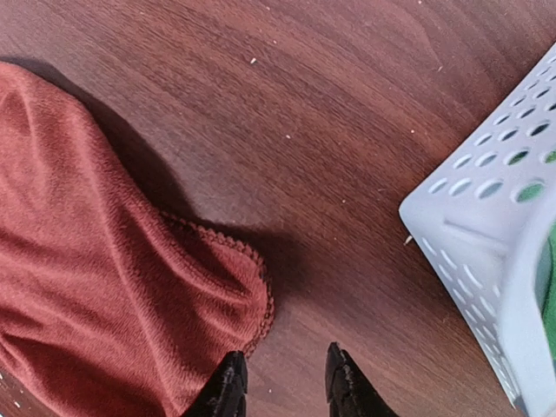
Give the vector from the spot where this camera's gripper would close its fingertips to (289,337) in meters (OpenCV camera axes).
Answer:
(0.002, 0.009, 0.042)

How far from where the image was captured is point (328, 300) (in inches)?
5.17

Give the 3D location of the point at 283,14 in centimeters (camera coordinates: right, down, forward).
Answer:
(0.1, -8.8, 11.6)

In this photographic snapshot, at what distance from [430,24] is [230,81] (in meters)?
0.103

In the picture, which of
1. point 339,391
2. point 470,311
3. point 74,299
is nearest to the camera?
point 339,391

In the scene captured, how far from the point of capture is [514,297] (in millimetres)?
40

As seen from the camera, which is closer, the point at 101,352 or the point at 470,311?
the point at 470,311

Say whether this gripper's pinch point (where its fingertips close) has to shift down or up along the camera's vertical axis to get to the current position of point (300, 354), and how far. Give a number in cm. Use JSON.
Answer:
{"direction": "down", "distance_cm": 1.9}

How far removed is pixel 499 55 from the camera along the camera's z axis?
115 millimetres

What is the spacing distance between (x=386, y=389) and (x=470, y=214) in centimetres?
12.5

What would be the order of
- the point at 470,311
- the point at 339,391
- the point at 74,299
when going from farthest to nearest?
the point at 74,299 → the point at 470,311 → the point at 339,391

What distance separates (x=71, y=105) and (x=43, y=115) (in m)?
0.023

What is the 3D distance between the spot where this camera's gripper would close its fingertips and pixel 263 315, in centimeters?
3.3

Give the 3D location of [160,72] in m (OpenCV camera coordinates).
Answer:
(-0.057, -0.062, 0.119)

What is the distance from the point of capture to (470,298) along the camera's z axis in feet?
0.296

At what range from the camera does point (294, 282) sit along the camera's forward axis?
0.428ft

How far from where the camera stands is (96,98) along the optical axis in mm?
121

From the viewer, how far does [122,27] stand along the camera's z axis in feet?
0.381

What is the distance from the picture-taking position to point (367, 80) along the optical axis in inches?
4.70

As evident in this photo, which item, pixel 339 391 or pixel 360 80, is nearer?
pixel 339 391

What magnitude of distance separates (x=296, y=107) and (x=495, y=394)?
23.1 cm

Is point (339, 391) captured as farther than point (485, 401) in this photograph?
No

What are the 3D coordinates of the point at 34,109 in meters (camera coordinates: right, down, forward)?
(-0.134, -0.052, 0.114)

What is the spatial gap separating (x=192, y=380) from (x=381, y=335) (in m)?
0.097

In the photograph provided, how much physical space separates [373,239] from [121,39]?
158 mm

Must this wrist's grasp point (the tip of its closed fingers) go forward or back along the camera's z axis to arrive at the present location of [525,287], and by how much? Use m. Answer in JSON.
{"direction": "back", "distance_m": 0.052}

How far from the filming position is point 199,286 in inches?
4.88
